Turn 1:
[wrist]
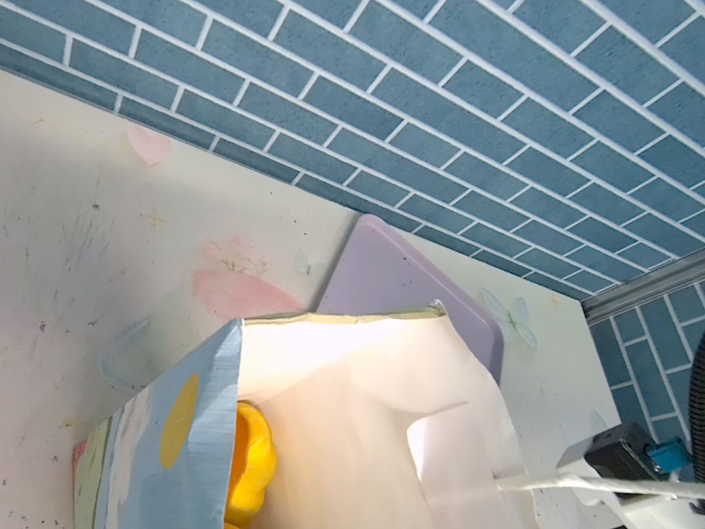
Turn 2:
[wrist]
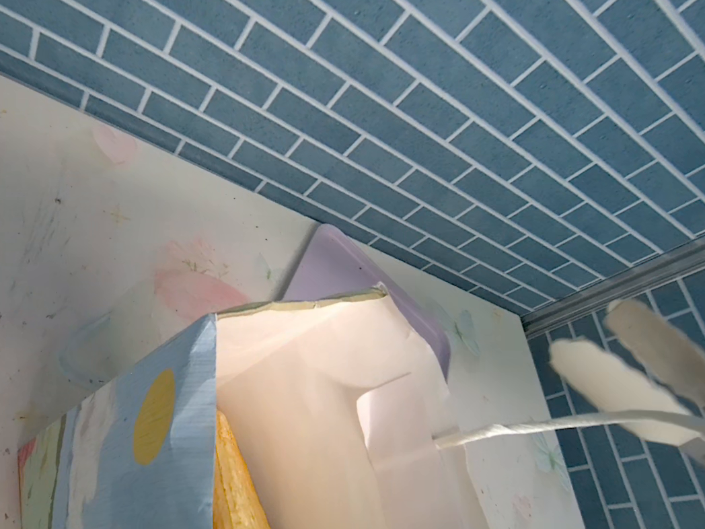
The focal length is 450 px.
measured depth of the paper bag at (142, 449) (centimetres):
13
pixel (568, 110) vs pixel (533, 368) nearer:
pixel (568, 110)
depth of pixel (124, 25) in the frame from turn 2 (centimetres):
43
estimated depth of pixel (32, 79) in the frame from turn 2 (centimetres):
44
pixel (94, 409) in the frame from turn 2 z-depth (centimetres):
18
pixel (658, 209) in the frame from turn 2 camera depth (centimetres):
82
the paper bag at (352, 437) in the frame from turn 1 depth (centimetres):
22
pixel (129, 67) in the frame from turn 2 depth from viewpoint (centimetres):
46
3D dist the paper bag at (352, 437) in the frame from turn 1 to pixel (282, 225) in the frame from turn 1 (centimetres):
37
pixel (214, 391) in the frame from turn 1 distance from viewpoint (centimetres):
12
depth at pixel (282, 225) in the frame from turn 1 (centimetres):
56
